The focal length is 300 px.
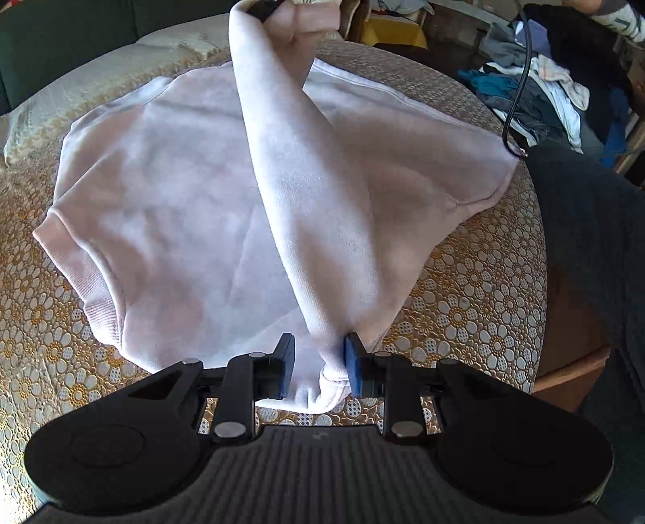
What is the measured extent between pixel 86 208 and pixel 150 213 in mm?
70

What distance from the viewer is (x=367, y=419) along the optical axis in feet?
0.582

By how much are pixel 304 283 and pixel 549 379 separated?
0.668 meters

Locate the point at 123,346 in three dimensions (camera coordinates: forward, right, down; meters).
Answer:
(0.163, -0.127, 0.050)

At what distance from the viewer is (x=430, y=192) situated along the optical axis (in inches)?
11.00

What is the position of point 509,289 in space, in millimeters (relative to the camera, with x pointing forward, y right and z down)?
(248, 184, 19)

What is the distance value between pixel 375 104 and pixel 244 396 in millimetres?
417

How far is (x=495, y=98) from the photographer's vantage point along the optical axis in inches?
20.14

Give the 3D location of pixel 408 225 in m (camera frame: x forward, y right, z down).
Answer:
(0.250, 0.078, -0.038)

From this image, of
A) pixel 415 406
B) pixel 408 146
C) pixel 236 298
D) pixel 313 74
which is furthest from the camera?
pixel 313 74

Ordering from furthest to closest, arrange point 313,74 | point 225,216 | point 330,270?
point 313,74
point 225,216
point 330,270

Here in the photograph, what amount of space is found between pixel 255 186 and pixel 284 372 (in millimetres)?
207

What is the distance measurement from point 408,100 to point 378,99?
0.174 feet

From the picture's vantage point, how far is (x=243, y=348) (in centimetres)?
19.3

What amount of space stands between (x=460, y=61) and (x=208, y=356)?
3443 mm

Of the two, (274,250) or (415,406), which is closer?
(415,406)

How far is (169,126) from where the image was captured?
0.317 m

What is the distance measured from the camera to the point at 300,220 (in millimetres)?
155

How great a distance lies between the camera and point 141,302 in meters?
0.186

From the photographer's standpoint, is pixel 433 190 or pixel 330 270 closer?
pixel 330 270

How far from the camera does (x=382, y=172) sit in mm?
287

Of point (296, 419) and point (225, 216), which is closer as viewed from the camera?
point (296, 419)

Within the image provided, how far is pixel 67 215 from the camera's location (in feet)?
0.653
